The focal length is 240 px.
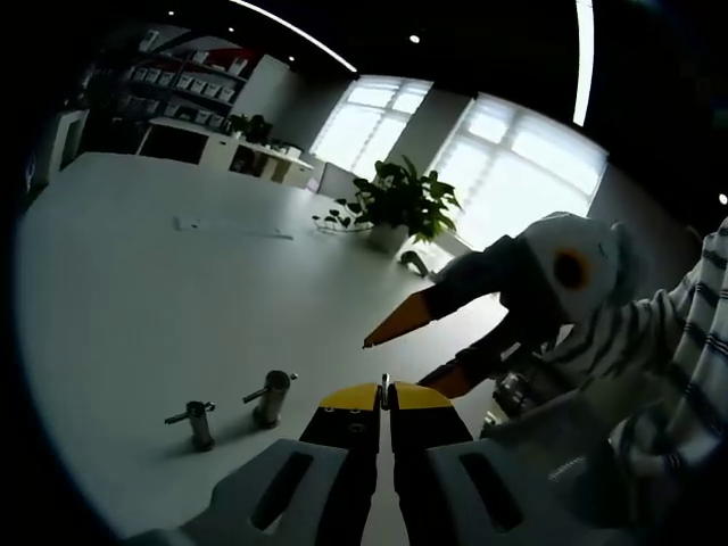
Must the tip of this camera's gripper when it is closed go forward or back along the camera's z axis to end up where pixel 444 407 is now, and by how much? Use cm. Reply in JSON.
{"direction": "back", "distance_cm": 3.4}

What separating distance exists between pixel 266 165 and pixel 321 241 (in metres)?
3.305

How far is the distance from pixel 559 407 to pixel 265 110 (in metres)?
5.759

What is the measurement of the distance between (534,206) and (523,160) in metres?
0.520

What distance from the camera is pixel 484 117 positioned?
2171 mm

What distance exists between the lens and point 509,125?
202.6cm

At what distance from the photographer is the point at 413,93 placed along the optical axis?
107.14 inches

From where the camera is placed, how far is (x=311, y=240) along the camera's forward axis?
61.5cm

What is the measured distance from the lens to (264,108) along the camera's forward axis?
143.92 inches

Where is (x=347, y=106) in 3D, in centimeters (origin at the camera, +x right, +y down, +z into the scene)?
(-58.4, -297.1, 335.5)

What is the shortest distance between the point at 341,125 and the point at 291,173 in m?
1.401

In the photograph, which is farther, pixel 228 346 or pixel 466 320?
pixel 466 320

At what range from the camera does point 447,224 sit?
80.6 centimetres

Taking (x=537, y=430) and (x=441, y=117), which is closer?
(x=537, y=430)

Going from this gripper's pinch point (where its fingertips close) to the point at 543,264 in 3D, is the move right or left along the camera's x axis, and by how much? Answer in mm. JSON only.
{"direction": "right", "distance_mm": 101}

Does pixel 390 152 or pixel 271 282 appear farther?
pixel 390 152

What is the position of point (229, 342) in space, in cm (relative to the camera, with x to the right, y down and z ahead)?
(-16.9, 7.2, 22.2)

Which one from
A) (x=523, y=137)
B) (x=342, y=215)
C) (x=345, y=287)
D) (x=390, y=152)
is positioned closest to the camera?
(x=345, y=287)

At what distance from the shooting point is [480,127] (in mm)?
2213

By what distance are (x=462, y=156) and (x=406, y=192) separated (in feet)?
6.699

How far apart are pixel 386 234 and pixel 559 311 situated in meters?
0.767

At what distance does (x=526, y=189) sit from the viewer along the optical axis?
79.08 inches

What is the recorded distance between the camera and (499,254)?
158mm

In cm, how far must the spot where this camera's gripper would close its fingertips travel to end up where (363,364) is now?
21.2

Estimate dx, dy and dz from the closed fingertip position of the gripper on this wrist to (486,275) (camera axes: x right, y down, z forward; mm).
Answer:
(69, -60, 39)

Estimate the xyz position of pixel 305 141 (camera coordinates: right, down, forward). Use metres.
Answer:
(-1.427, -2.572, 3.840)

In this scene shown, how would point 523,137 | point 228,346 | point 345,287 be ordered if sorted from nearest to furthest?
point 228,346, point 345,287, point 523,137
